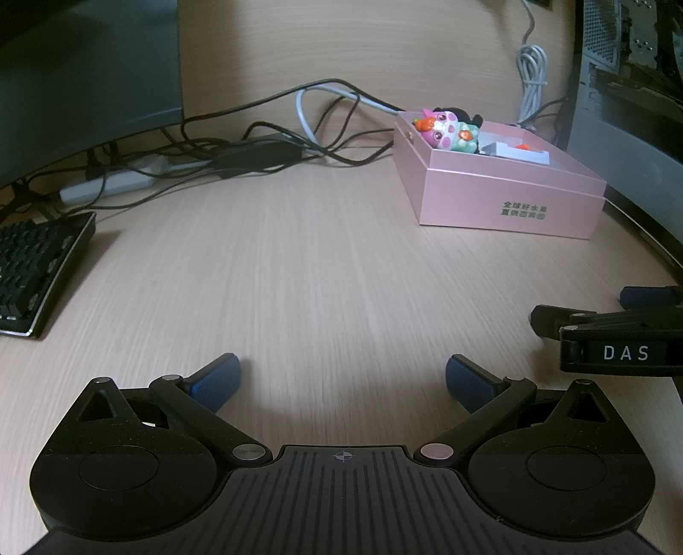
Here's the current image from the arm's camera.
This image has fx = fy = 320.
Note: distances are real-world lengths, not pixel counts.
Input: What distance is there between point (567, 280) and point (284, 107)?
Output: 15.9 inches
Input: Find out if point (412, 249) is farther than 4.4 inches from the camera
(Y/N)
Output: Y
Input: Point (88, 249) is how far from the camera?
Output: 9.7 inches
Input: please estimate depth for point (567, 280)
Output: 8.2 inches
